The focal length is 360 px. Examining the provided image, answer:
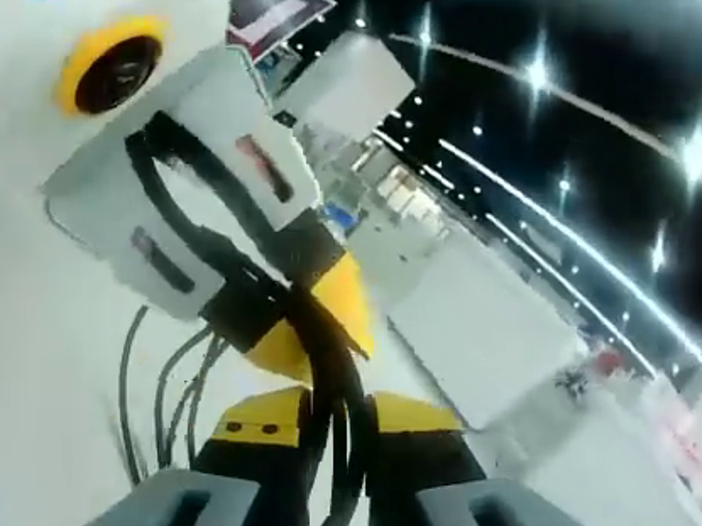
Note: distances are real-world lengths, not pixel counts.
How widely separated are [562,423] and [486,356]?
21.8cm

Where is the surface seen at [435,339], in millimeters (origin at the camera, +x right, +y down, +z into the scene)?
(179, 165, 739)

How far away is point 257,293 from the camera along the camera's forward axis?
4.71 inches

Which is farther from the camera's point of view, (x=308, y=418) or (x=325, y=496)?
(x=325, y=496)

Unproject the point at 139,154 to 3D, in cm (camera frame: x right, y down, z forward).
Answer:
(-7.1, -3.4, 10.0)

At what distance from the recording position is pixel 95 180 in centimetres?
9.0

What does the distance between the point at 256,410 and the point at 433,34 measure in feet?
14.48

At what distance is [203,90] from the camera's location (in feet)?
0.33

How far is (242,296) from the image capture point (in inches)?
4.59

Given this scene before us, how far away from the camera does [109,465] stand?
0.468 ft

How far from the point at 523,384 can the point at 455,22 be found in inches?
145.92

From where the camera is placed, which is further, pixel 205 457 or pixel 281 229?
pixel 281 229

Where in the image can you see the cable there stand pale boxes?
(486, 328)

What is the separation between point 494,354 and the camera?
2.110 ft

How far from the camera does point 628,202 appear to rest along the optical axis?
2.90 metres

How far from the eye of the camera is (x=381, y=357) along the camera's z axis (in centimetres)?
62.4

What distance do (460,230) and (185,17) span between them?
0.76 metres

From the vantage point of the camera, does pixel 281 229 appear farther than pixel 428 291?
No
